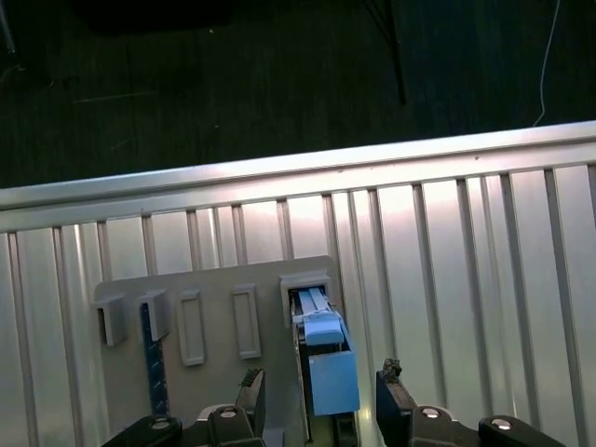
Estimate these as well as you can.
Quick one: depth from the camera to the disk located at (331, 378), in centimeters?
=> 16.2
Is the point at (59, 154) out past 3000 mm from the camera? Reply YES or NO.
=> NO
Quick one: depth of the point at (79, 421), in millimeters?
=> 315
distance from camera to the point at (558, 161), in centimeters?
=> 32.4
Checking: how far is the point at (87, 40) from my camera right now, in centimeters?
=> 112.1
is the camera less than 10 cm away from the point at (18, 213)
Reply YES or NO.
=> NO
